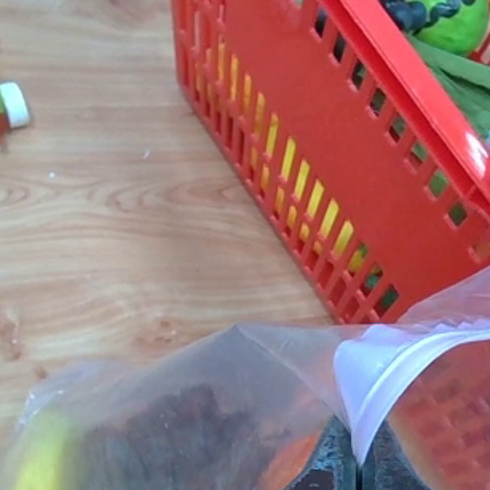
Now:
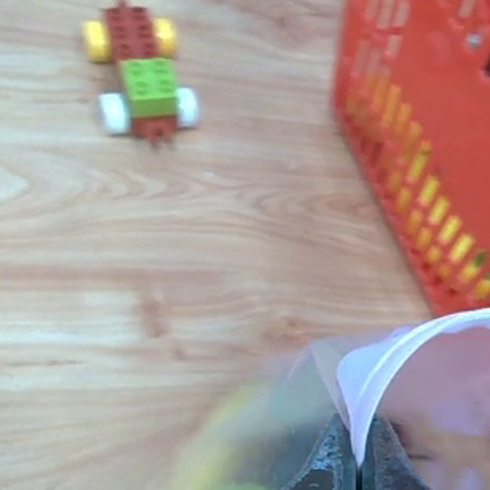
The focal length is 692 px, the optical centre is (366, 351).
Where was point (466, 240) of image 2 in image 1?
[332, 212]
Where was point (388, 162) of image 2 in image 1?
[244, 138]
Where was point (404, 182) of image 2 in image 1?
[263, 159]
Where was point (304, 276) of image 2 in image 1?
[172, 273]
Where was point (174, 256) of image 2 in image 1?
[23, 269]
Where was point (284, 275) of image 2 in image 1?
[151, 274]
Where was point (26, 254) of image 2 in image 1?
out of view
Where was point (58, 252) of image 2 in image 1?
out of view
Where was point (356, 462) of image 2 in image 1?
on the gripper
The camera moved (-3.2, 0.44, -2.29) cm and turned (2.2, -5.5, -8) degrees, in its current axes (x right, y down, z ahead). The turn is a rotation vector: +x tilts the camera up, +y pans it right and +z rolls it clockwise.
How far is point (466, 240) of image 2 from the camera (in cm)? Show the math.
In image 1: (332, 212)
Lens distortion: small
Corrected for the turn = (332, 212) rotated by (-2.2, 5.5, 8) degrees = (416, 240)
Shift in x = 416 - 466 = -50 px
Pixels from centre = 416 - 366 = 50 px
Depth = (focal length · move right - pixels from centre · move ahead) / shift = (692 · (-3.2) - 50 · (-2.29)) / (-50) = (-2214.4 - (-114.5)) / (-50) = -2099.9 / (-50) = 42.0 cm
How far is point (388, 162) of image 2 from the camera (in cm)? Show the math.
In image 1: (244, 138)
Lens distortion: small
Corrected for the turn = (244, 138) rotated by (-2.2, 5.5, 8) degrees = (341, 159)
Shift in x = 341 - 388 = -47 px
Pixels from centre = 341 - 366 = -25 px
Depth = (focal length · move right - pixels from centre · move ahead) / shift = (692 · (-3.2) - (-25) · (-2.29)) / (-47) = (-2214.4 - 57.25) / (-47) = -2271.65 / (-47) = 48.3 cm
